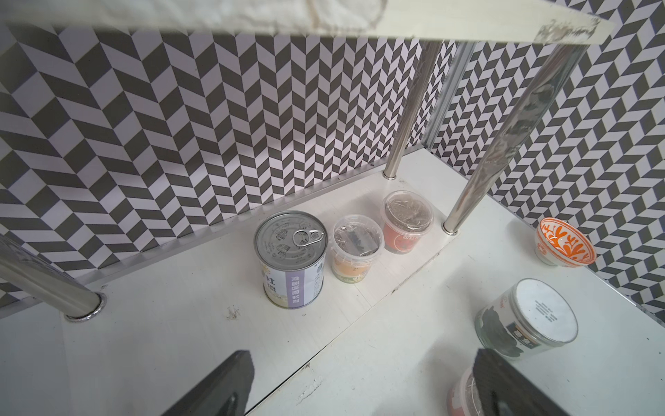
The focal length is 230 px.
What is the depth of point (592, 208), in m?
0.541
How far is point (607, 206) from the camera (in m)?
0.521
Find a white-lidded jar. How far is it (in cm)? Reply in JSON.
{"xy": [527, 322], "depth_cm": 29.8}
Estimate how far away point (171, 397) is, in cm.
20.8
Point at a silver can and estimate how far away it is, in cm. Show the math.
Pixel: (292, 236)
Edges: (284, 211), (305, 305)
Span in the image = √((305 − 284)² + (305 − 211)²) = 96 px
Actual span ≈ 10.6 cm
Distance from the camera = focal length × actual span ÷ span in the image = 230 × 10.6 ÷ 96 = 25.4 cm
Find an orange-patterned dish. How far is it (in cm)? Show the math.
Pixel: (576, 247)
Edges: (535, 239), (592, 245)
Span in the image = √((592 − 535)² + (245 − 239)²) = 57 px
Actual span ≈ 12.0 cm
Distance from the camera = focal length × actual span ÷ span in the image = 230 × 12.0 ÷ 57 = 48.4 cm
